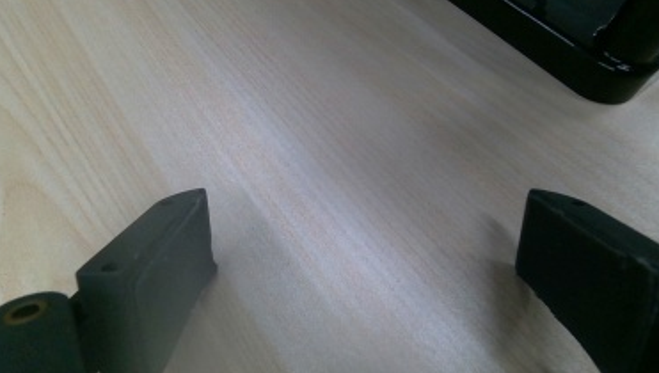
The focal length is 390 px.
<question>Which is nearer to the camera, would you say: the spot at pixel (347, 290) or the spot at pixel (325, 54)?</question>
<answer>the spot at pixel (347, 290)</answer>
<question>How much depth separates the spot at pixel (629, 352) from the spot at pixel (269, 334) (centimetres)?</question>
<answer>approximately 3.4 centimeters</answer>
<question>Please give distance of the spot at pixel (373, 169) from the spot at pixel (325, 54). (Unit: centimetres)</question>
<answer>approximately 5.1 centimeters</answer>
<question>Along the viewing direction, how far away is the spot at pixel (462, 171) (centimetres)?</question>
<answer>approximately 11.5 centimeters</answer>
